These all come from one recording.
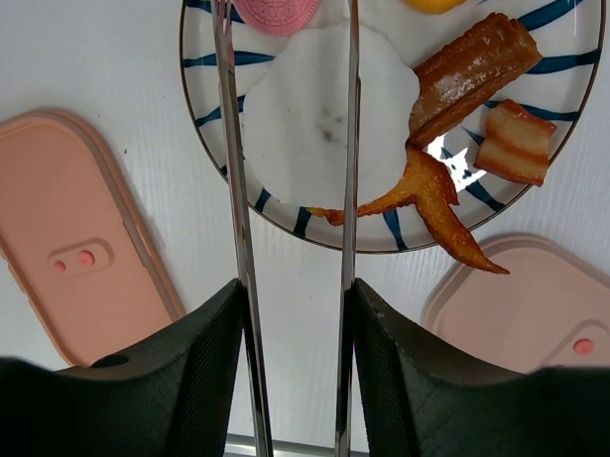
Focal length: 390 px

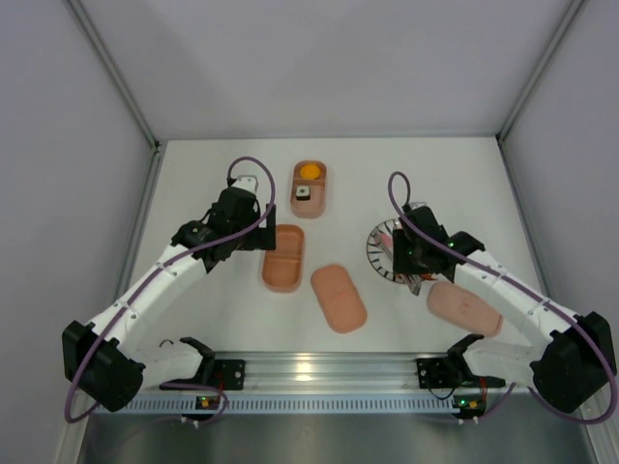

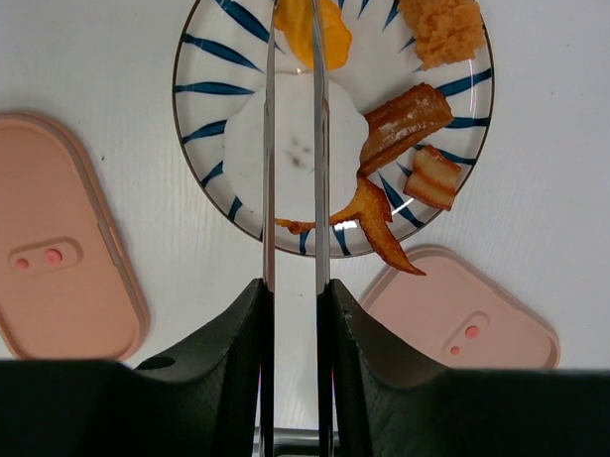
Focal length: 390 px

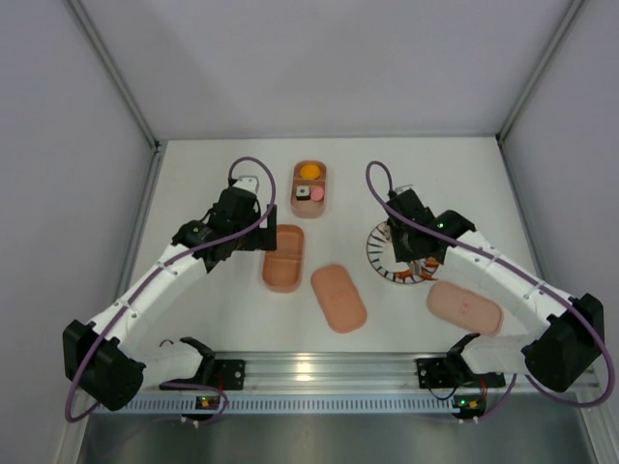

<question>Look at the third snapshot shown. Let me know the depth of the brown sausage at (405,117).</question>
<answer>Around 243 mm</answer>
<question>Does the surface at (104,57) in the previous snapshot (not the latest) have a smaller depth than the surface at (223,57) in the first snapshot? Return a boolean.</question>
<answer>False</answer>
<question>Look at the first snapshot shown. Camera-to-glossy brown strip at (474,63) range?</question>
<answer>Around 181 mm</answer>
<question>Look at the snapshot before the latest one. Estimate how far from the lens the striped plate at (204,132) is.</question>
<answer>Around 247 mm</answer>
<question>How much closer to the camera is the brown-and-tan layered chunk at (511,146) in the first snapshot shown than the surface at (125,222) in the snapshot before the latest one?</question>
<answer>76 mm</answer>
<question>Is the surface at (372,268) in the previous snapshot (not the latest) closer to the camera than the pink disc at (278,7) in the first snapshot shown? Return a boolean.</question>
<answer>False</answer>
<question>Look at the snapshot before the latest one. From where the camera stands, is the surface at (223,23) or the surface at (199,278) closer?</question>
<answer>The surface at (223,23)</answer>
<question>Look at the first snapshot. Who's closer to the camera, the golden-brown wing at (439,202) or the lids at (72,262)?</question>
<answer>The golden-brown wing</answer>
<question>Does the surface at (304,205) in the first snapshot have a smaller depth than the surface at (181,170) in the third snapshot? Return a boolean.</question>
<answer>True</answer>
